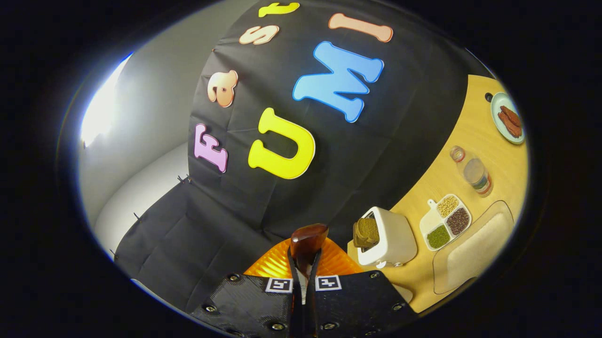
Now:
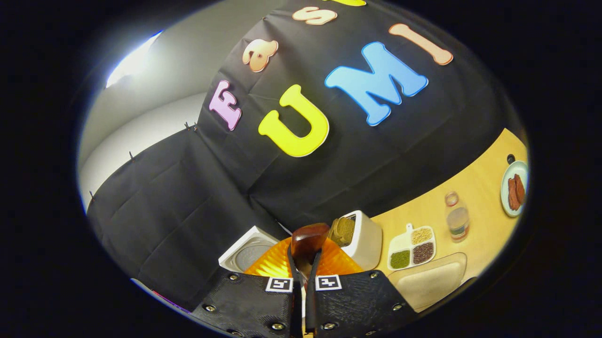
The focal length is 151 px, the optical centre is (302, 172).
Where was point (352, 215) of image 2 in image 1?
[370, 213]
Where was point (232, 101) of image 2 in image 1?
[214, 143]
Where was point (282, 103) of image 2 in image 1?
[261, 130]
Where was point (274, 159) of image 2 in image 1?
[274, 187]
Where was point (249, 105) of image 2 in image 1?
[232, 142]
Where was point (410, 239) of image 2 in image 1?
[439, 214]
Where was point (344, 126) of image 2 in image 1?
[327, 133]
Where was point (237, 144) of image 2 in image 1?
[233, 185]
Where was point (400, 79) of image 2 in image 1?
[358, 69]
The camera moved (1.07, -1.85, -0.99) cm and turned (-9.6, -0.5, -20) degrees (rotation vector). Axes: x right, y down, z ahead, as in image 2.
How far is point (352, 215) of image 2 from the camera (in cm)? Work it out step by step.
Match in image 1: (370, 213)
Lens distortion: too large to triangulate
Depth by eye ≈ 48.9 cm
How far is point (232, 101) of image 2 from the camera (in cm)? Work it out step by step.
Match in image 1: (214, 143)
Lens distortion: too large to triangulate
Depth by eye ≈ 72.7 cm
